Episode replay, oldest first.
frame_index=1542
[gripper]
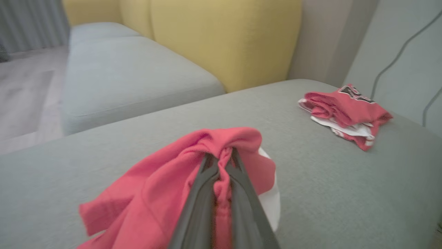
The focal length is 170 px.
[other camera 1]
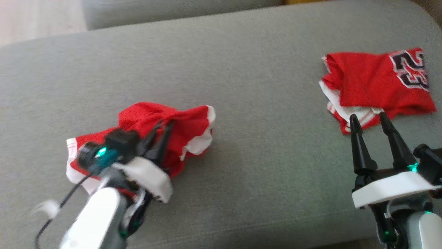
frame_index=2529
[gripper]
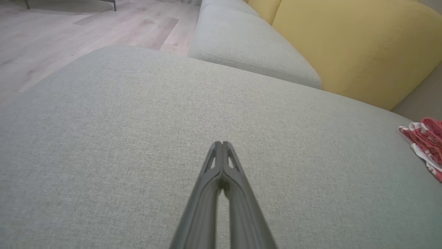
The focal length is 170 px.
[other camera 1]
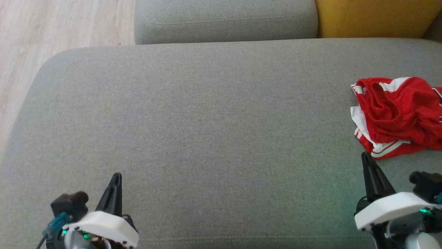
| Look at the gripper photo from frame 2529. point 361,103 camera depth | 0.504 meters |
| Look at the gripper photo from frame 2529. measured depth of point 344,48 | 0.669 meters |
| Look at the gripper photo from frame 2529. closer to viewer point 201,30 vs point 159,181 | point 159,181 |
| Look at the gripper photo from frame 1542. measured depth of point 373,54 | 0.719 meters |
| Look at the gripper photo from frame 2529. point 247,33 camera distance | 0.803 meters |
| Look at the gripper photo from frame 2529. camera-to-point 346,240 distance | 0.192 meters |
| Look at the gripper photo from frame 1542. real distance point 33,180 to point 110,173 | 0.119 meters |
